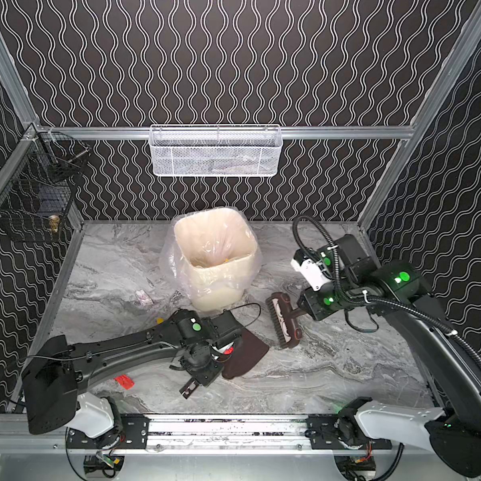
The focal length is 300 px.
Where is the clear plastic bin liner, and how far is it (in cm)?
(213, 255), 96.1 cm
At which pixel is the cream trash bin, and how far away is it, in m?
(217, 247), 0.950 m
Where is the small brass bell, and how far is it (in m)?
(54, 220), 0.829 m
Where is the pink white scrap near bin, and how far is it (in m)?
(144, 298), 0.997 m
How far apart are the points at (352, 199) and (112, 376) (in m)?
1.097
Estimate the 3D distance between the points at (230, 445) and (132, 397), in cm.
28.5
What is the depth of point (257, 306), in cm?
99.5
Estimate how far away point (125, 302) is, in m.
1.007
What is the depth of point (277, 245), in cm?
116.5
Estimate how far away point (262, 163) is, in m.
0.900
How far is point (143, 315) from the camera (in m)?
0.972
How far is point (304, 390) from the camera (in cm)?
83.2
